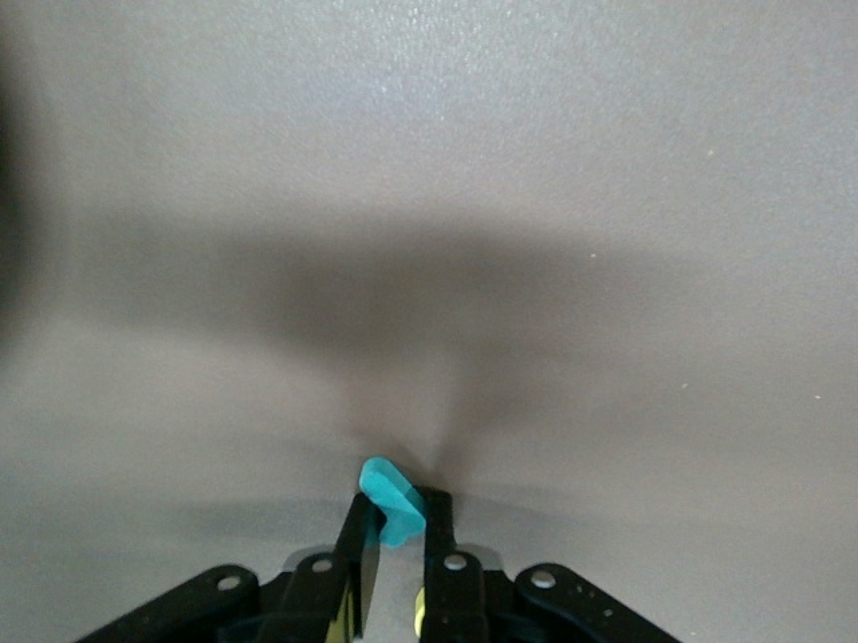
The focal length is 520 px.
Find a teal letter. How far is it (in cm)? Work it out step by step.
Position in the image: (389, 501)
Endpoints: (376, 457), (409, 539)
Size in pixels = sqrt((409 - 376)^2 + (539 - 457)^2) = 88 px
True size: about 2.7 cm
Depth = focal length * true size / size in pixels = 520 * 2.7 / 88 = 16.0 cm
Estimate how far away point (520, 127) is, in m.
0.124
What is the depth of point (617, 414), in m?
0.150
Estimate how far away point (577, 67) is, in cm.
12.1
